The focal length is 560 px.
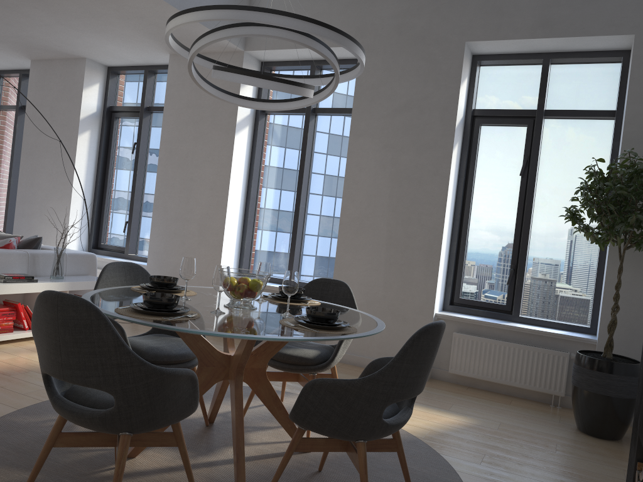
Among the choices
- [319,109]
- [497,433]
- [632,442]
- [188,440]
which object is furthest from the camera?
[319,109]

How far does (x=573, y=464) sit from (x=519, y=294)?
1859 mm

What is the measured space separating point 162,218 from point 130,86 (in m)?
2.04

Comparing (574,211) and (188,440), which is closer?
(188,440)

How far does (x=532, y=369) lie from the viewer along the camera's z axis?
4.59 m

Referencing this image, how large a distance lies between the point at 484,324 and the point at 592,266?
41.8 inches

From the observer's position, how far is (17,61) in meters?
7.40

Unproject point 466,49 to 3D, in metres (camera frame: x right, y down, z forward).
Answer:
(1.29, -1.70, 4.94)

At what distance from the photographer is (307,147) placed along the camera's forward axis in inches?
232

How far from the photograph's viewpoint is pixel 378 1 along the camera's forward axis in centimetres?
522

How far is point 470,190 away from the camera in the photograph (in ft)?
17.1

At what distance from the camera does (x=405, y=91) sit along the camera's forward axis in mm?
5083

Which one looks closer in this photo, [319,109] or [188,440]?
[188,440]

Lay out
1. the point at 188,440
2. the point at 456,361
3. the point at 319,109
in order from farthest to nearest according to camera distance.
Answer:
the point at 319,109
the point at 456,361
the point at 188,440

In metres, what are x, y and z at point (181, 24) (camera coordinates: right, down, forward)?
(-0.62, -0.96, 2.47)

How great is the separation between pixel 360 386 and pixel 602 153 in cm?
376

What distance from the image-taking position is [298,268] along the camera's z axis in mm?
6008

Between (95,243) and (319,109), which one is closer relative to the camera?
(319,109)

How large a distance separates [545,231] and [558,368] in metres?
1.21

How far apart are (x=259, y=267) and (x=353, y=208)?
2256mm

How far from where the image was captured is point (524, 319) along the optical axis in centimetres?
491

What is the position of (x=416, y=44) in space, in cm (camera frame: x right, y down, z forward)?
(86, -179, 506)

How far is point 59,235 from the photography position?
22.7 ft
